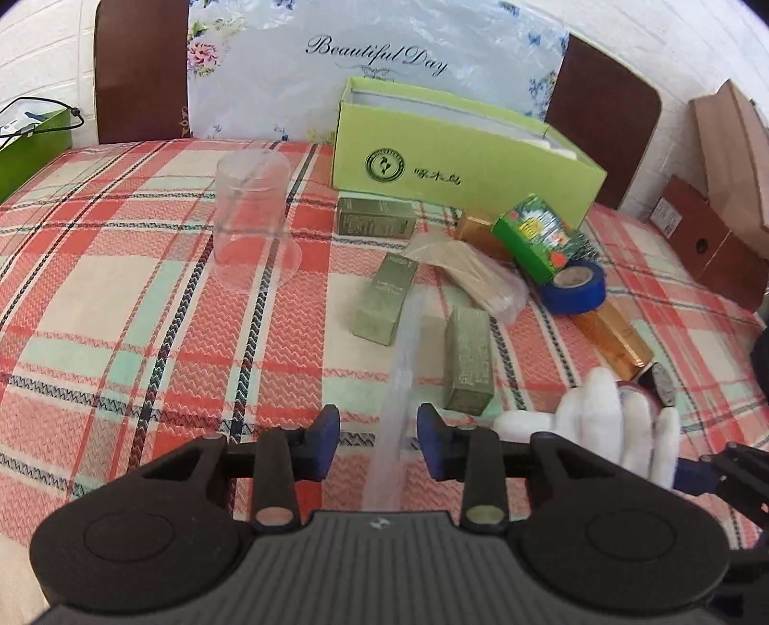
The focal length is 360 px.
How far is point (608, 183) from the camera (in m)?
0.47
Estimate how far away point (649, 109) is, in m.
0.36
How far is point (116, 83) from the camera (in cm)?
31.0
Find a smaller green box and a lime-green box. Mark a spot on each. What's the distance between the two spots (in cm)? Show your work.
Smaller green box: at (378, 313), depth ~ 20.3 cm
Lime-green box: at (407, 142), depth ~ 28.7 cm
Gap in the image plane ~ 15.8 cm
Depth gap = 28.7 - 20.3 = 8.4 cm
Distance = sqrt(gap in the image plane**2 + depth gap**2) = sqrt(15.8**2 + 8.4**2) = 17.9 cm
